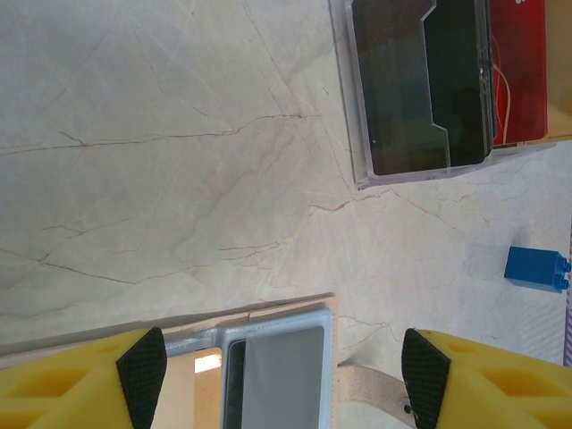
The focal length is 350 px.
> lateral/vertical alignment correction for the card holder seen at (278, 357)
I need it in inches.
left: 0.1 in, down: 2.3 in
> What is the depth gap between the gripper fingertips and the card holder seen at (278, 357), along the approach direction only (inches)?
approx. 1.9 in
